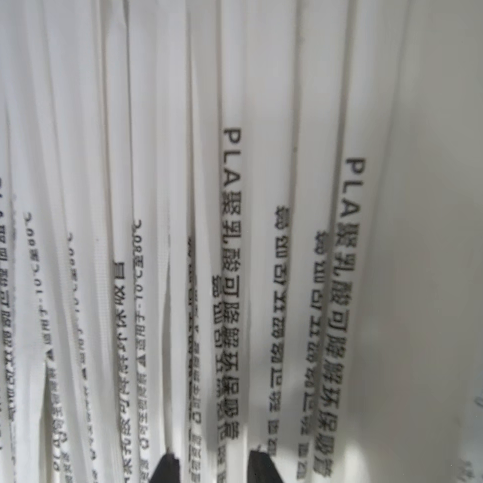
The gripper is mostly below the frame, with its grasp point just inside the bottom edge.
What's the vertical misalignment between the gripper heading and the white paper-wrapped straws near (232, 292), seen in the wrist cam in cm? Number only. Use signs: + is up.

3.8

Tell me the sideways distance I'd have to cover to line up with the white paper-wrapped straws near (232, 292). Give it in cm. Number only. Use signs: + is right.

0.5

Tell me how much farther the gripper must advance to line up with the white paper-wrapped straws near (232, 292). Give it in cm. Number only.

2.9

